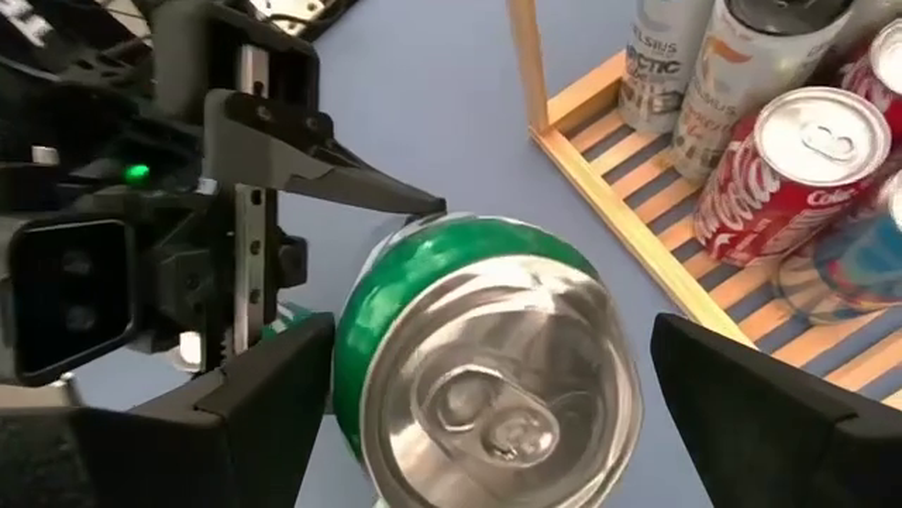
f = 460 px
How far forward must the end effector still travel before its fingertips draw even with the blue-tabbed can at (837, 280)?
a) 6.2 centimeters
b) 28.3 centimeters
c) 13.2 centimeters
c)

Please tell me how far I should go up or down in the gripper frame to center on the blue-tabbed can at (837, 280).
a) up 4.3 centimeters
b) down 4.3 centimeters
b)

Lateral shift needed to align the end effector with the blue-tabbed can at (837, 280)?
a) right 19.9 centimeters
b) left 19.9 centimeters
a)

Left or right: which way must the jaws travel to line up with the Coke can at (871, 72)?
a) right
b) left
a)

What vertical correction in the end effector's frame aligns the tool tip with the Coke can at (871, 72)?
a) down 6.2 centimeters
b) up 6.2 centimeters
b)

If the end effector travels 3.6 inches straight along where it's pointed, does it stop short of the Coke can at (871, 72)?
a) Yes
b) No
a)

